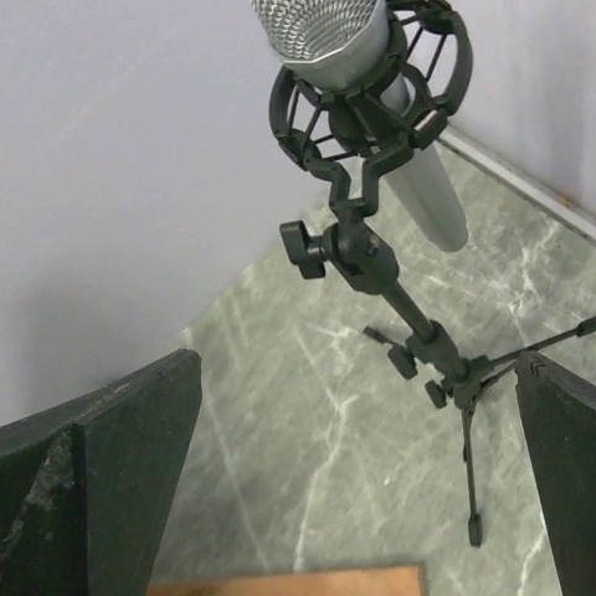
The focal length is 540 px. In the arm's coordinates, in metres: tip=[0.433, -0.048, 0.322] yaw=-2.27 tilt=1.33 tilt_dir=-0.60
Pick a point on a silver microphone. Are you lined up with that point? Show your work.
Silver microphone: at (328, 34)
Going straight down, the gripper lands at: (515, 480)
Offset right in the picture ≈ -0.010 m
Offset up in the picture ≈ 0.125 m
Picture right, in the arm's axes = (cos(yaw), sin(yaw)) = (cos(-2.27), sin(-2.27)) = (-0.644, -0.765)
Picture up, in the arm's axes = (-sin(yaw), cos(yaw)) = (0.765, -0.644)
Move = offset right × picture right + offset up × picture up = -0.010 × (-0.644, -0.765) + 0.125 × (0.765, -0.644) = (0.102, -0.073) m
New position = tip + move = (0.433, -0.048) + (0.102, -0.073) = (0.535, -0.121) m
Distance to move = √(0.102² + (-0.073)²) = 0.125 m
Lined up (within 0.02 m)? 0.125 ≥ 0.02, so no
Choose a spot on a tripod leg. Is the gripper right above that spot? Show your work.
Tripod leg: at (469, 410)
Going straight down, the gripper lands at: (515, 480)
Offset right in the picture ≈ -0.026 m
Offset up in the picture ≈ 0.050 m
Picture right, in the arm's axes = (cos(yaw), sin(yaw)) = (cos(-2.27), sin(-2.27)) = (-0.644, -0.765)
Picture up, in the arm's axes = (-sin(yaw), cos(yaw)) = (0.765, -0.644)
Move = offset right × picture right + offset up × picture up = -0.026 × (-0.644, -0.765) + 0.050 × (0.765, -0.644) = (0.055, -0.012) m
New position = tip + move = (0.433, -0.048) + (0.055, -0.012) = (0.488, -0.060) m
Distance to move = √(0.055² + (-0.012)²) = 0.056 m
Lined up (within 0.02 m)? 0.056 ≥ 0.02, so no
